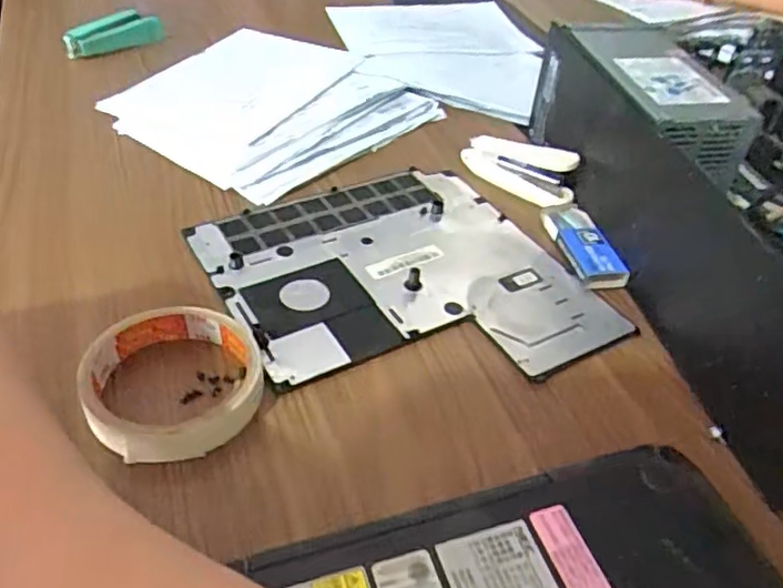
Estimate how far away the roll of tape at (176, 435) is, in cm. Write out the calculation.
Edge pixels: (76, 385), (264, 385)
Real span parallel to the image plane ≈ 9.7 cm
Span in the image = 264 - 76 = 188 px
Focal length ≈ 670 px
Depth = focal length * real span / span in the image = 670 * 9.7 / 188 = 34.6 cm
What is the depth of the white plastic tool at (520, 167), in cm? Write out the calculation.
Edge pixels: (462, 149), (573, 171)
Real span parallel to the image plane ≈ 8.6 cm
Span in the image = sqrt((573 - 462)^2 + (171 - 149)^2) = 113 px
Depth = focal length * real span / span in the image = 670 * 8.6 / 113 = 51.0 cm
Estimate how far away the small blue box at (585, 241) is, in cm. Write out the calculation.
Edge pixels: (554, 207), (615, 288)
Real span parallel to the image plane ≈ 7.0 cm
Span in the image = sqrt((615 - 554)^2 + (288 - 207)^2) = 101 px
Depth = focal length * real span / span in the image = 670 * 7.0 / 101 = 46.4 cm
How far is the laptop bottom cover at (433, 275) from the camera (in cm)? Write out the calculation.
Edge pixels: (182, 232), (634, 331)
Real span parallel to the image plane ≈ 29.7 cm
Span in the image = sqrt((634 - 182)^2 + (331 - 232)^2) = 463 px
Depth = focal length * real span / span in the image = 670 * 29.7 / 463 = 43.0 cm
